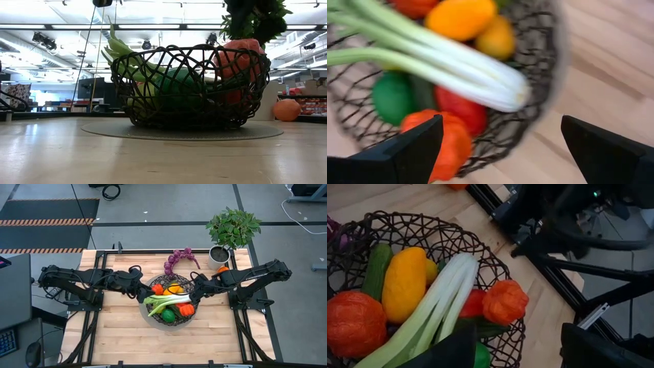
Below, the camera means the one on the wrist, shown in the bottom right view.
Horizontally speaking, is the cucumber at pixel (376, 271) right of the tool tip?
No.
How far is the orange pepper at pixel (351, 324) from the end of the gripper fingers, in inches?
The orange pepper at pixel (351, 324) is 8.3 inches away.
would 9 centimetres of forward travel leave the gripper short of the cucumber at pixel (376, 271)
Yes.
